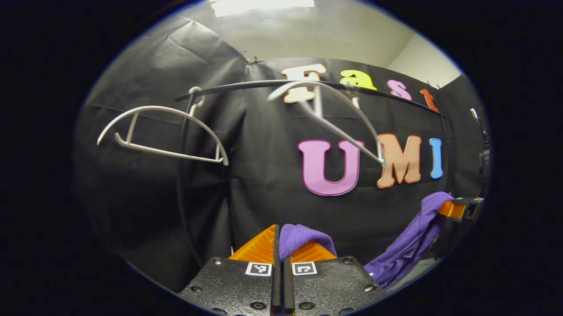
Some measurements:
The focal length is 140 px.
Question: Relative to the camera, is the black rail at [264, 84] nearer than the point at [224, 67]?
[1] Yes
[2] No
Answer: [1] Yes

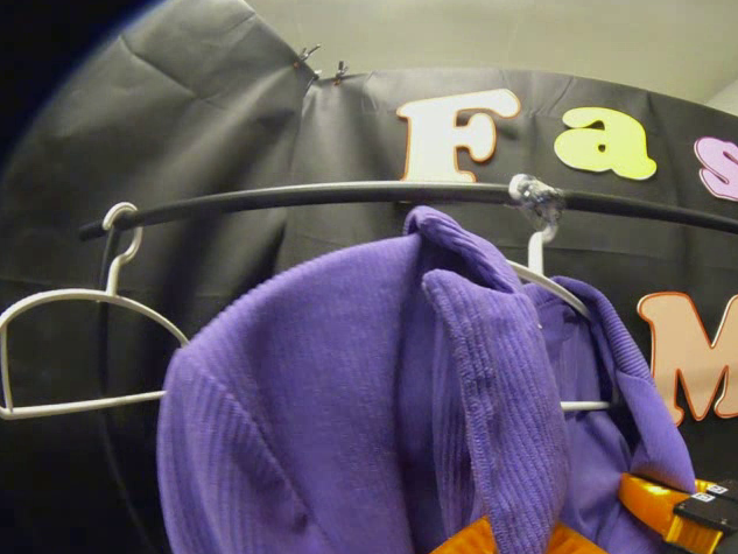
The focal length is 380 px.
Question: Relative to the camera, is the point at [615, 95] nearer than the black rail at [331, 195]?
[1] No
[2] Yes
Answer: [1] No

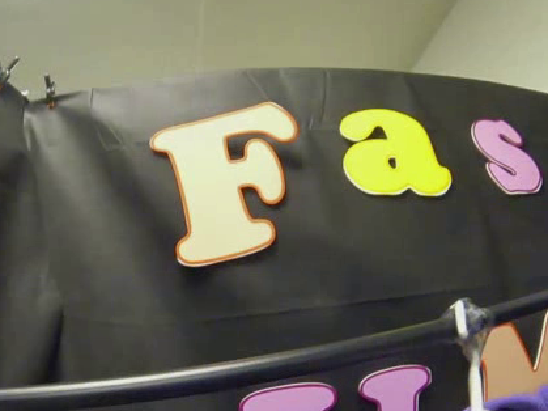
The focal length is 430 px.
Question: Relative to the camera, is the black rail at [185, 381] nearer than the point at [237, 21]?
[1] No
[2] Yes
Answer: [2] Yes

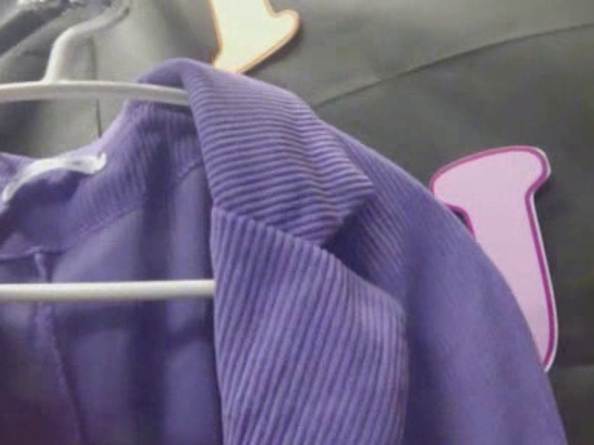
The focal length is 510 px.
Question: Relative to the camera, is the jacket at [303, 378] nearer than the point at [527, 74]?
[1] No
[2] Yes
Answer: [2] Yes

